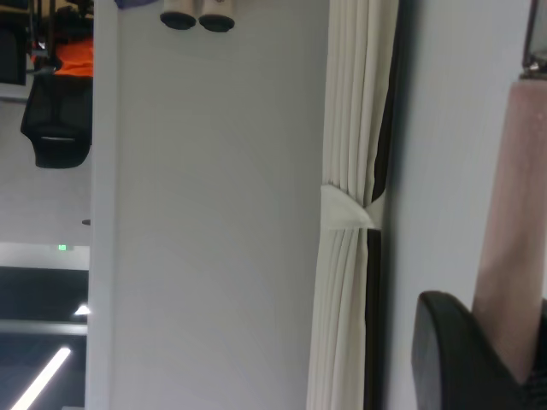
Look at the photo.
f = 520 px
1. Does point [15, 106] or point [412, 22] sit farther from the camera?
Point [15, 106]
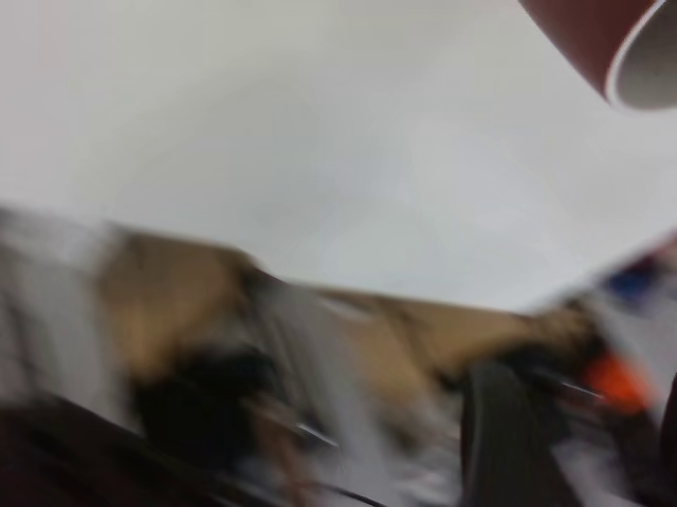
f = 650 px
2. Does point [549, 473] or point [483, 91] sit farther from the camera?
Point [483, 91]
